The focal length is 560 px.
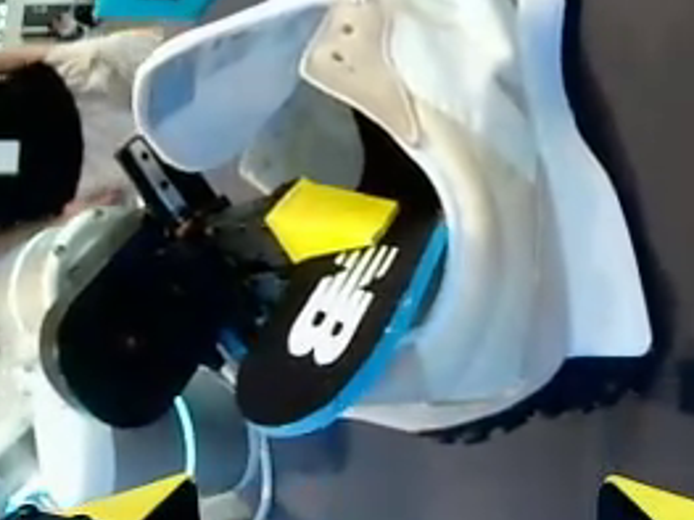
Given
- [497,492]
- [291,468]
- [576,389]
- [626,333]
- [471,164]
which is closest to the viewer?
[471,164]

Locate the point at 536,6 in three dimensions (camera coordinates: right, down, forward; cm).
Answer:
(6.9, -9.6, 18.4)

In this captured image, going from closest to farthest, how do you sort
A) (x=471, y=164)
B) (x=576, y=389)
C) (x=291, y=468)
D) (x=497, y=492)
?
(x=471, y=164) → (x=576, y=389) → (x=497, y=492) → (x=291, y=468)

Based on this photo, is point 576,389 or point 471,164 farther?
point 576,389

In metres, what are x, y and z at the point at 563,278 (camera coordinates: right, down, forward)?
(0.074, 0.006, 0.181)

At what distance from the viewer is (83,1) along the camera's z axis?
6.569 m

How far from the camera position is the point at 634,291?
0.185 metres

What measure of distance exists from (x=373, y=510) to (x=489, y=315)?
277mm

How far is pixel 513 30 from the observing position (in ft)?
0.575

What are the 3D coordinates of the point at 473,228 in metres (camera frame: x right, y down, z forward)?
(0.037, -0.009, 0.158)

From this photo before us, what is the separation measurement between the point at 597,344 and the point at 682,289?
39mm

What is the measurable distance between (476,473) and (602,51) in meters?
0.224

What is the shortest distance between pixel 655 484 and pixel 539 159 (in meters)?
0.139

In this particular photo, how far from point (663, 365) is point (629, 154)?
0.275ft

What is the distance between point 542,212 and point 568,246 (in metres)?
0.017

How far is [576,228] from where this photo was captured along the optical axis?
18.2 cm

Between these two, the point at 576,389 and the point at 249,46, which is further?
the point at 576,389

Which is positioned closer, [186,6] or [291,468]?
[291,468]

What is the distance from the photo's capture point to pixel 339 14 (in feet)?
0.570

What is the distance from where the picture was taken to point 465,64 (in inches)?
6.68

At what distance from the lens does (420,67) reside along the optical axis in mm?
168

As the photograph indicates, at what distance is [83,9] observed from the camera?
668.6 centimetres

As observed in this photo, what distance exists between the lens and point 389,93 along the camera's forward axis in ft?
0.544
